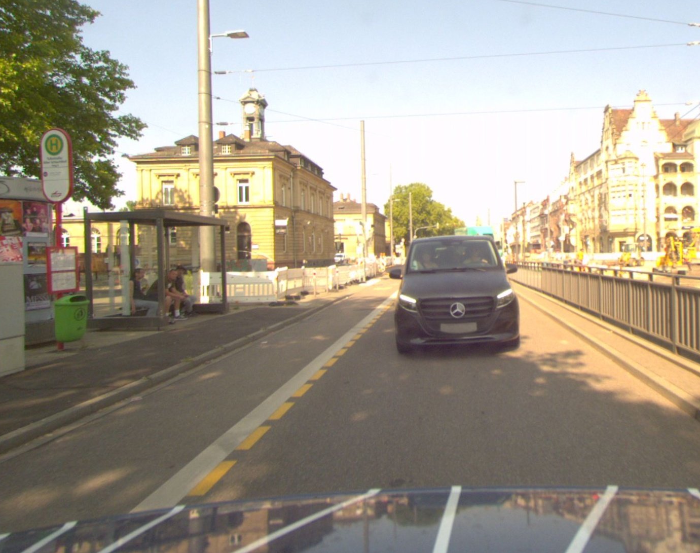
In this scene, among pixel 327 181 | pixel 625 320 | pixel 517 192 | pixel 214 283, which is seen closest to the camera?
pixel 625 320

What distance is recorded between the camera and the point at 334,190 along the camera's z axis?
63080 millimetres

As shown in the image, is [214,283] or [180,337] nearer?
[180,337]

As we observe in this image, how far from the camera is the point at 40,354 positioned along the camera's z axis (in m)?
9.18

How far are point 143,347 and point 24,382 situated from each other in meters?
2.25

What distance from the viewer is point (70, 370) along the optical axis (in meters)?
7.99

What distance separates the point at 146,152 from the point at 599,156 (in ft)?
213

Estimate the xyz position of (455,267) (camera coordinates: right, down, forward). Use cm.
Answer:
(225, -18, 930)

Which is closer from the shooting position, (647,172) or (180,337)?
(180,337)

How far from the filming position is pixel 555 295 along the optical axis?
447 inches

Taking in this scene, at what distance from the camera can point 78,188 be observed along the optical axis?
90.4 feet

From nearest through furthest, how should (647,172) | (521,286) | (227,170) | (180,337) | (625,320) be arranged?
1. (625,320)
2. (180,337)
3. (521,286)
4. (227,170)
5. (647,172)

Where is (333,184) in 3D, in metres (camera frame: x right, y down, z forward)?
(-1.32, -11.74, 60.23)

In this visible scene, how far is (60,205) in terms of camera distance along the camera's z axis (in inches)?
334

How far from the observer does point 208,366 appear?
26.5ft

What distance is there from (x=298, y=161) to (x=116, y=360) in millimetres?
42918

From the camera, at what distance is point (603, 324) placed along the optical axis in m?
7.51

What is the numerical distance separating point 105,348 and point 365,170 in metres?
34.4

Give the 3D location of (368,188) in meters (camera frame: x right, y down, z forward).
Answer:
(2.10, -7.85, 41.68)

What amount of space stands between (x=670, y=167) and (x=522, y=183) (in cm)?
5776

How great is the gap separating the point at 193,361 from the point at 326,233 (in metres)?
49.5

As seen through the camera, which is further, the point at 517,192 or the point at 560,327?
the point at 517,192

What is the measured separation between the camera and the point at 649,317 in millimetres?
5526
